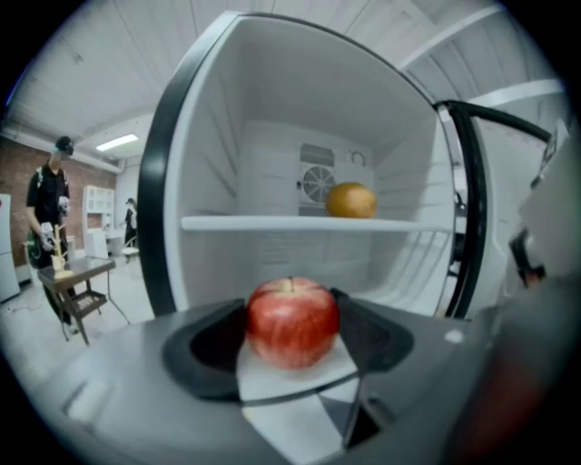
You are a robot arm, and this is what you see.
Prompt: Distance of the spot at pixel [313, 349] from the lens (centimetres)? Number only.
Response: 7.5

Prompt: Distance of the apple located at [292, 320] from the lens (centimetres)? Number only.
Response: 7.6

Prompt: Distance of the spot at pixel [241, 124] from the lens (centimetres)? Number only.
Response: 19.9

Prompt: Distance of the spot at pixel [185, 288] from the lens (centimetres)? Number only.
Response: 6.6

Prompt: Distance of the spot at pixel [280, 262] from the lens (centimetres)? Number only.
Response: 28.8

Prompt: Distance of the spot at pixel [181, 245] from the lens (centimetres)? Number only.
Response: 6.4

